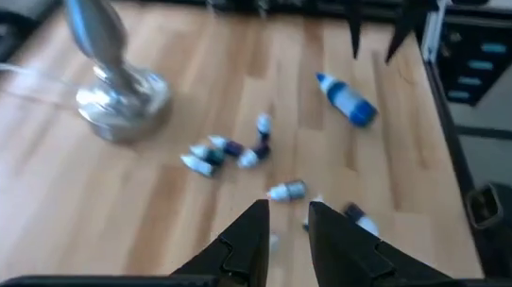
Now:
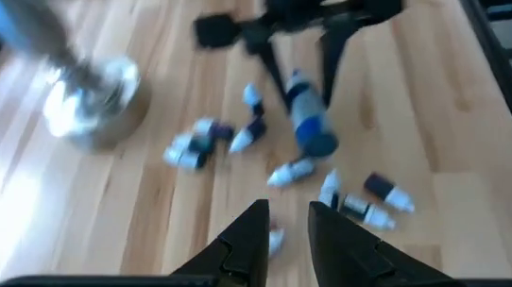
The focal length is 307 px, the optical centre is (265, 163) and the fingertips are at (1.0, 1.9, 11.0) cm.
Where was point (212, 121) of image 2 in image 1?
[224, 138]
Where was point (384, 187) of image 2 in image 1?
[358, 215]
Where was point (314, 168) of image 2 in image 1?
[305, 191]
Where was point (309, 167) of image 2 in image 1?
[302, 189]
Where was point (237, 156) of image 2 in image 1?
[243, 172]
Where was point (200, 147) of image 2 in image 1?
[212, 159]
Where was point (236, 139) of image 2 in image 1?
[243, 157]
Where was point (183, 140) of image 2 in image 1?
[197, 150]
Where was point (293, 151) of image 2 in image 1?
[290, 175]
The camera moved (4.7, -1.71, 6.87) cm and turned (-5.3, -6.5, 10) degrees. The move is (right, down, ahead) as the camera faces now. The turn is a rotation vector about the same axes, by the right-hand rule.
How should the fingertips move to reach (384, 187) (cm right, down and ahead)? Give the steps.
Same point in image 1: (358, 215)
Lens distortion: small
Corrected for the turn = (358, 215) rotated by (5.3, 6.5, -10) degrees = (402, 167)
Parallax in y = 167 - 187 = -20 px
Pixels from centre = 167 - 163 = 4 px
Depth = (focal length * move down - pixels from centre * move ahead) / parallax = (307 * (-1.71) - 4 * 6.87) / (-20) = (-524.97 - 27.48) / (-20) = -552.45 / (-20) = 27.6 cm
Right of the camera = (x - centre x) * depth / focal length = (384 - 265) * 27.6 / 307 = 10.7 cm
Down from the camera = (y - centre y) * depth / focal length = (187 - 163) * 27.6 / 307 = 2.2 cm
From the fingertips = (right, down, depth) - fingertips = (10.7, 2.2, 27.6) - (1.0, 1.9, 11.0) = (9.7, 0.3, 16.6) cm
Would closing now pinch that exact spot? no
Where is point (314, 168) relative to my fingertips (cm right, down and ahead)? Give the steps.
Same point in image 1: (305, 191)
Lens distortion: small
Corrected for the turn = (305, 191) rotated by (5.3, 6.5, -10) degrees = (343, 152)
Parallax in x = 343 - 314 = 29 px
Pixels from centre = 343 - 265 = 78 px
Depth = (focal length * move right - pixels from centre * move ahead) / parallax = (307 * 4.7 - 78 * 6.87) / 29 = (1442.9 - 535.86) / 29 = 907.04 / 29 = 31.3 cm
Right of the camera = (x - centre x) * depth / focal length = (314 - 265) * 31.3 / 307 = 5.0 cm
Down from the camera = (y - centre y) * depth / focal length = (168 - 163) * 31.3 / 307 = 0.5 cm
From the fingertips = (right, down, depth) - fingertips = (5.0, 0.5, 31.3) - (1.0, 1.9, 11.0) = (4.0, -1.4, 20.3) cm
Would closing now pinch that exact spot? no
